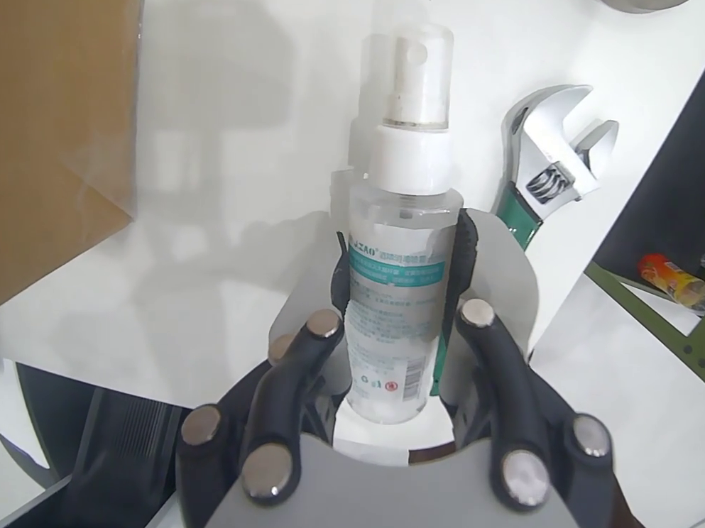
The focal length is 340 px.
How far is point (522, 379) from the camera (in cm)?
7.3
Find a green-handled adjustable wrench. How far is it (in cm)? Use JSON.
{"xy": [554, 171], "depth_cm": 12.7}
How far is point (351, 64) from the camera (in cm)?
11.9
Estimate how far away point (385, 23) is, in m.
0.114
